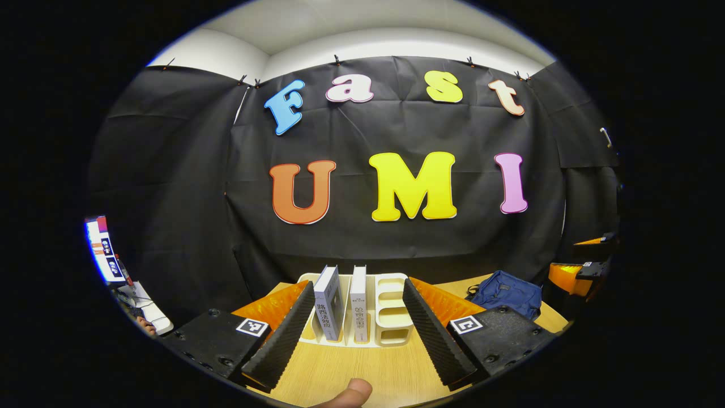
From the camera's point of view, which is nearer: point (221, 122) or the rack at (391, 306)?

The rack at (391, 306)

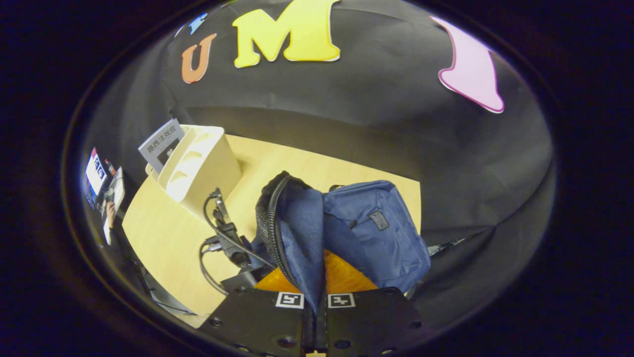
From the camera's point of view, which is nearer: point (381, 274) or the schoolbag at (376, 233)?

Point (381, 274)

